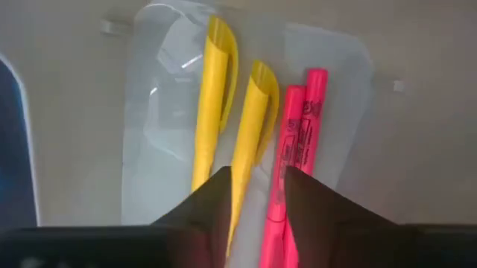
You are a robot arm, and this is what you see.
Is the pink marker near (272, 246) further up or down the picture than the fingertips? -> down
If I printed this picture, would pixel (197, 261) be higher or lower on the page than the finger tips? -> lower
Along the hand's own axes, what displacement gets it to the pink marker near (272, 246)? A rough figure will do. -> 0.01 m to the right, 0.06 m down and 0.01 m forward
